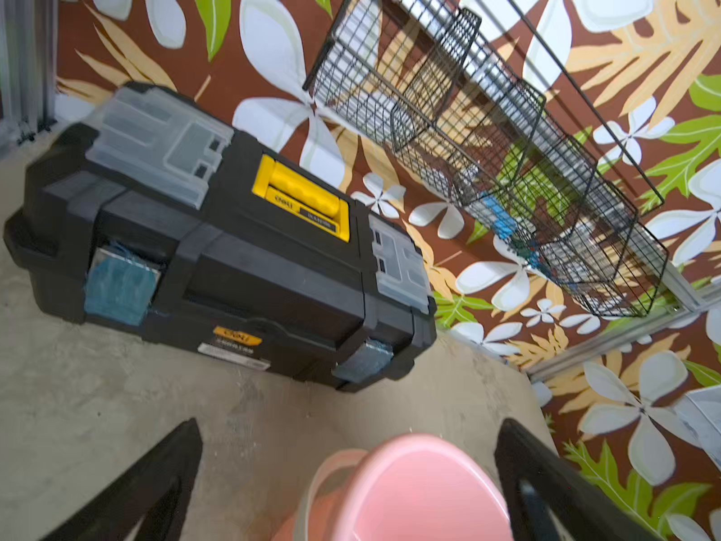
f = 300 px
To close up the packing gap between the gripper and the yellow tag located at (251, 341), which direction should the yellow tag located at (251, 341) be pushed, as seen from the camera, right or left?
Right.
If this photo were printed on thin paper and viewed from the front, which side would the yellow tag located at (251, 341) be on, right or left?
Left.
